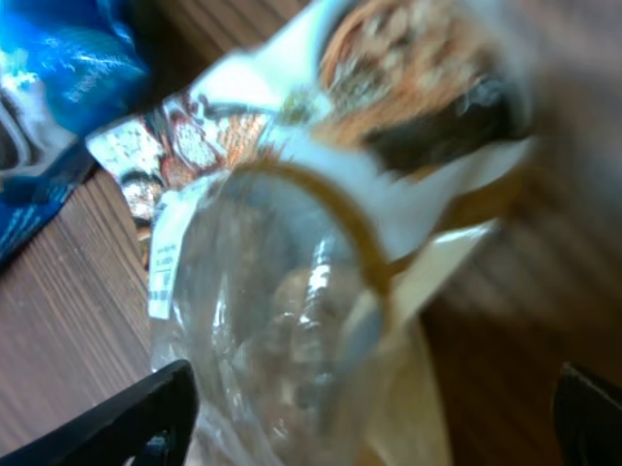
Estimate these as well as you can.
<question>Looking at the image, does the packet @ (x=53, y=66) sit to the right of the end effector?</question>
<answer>Nope.</answer>
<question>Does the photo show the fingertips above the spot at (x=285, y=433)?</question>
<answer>Yep.</answer>
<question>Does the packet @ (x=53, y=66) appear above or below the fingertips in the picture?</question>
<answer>Above.</answer>
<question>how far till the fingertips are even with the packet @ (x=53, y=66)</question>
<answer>About 0.049 metres.</answer>
